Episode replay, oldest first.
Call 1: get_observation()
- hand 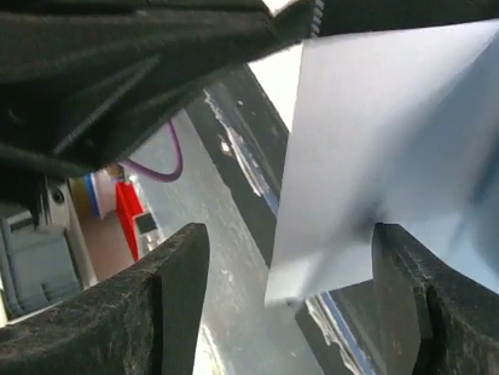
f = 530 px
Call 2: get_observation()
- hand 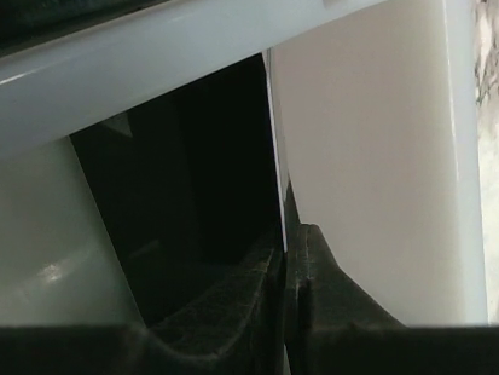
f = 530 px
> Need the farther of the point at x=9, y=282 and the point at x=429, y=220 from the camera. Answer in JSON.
{"answer": "point at x=9, y=282"}
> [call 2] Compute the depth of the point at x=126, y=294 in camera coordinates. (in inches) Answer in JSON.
{"answer_in": 7}
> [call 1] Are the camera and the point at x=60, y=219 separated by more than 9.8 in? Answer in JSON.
{"answer": false}
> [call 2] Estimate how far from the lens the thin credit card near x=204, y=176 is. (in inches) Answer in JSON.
{"answer_in": 7}
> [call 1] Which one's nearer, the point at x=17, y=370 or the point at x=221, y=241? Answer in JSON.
{"answer": "point at x=17, y=370"}
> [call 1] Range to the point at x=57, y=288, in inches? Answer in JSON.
{"answer_in": 77}
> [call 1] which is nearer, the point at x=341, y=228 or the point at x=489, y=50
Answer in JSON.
{"answer": "point at x=489, y=50"}
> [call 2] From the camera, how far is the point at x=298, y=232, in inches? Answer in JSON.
{"answer_in": 5}
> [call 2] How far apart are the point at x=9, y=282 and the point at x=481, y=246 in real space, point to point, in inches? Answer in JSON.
{"answer_in": 5}
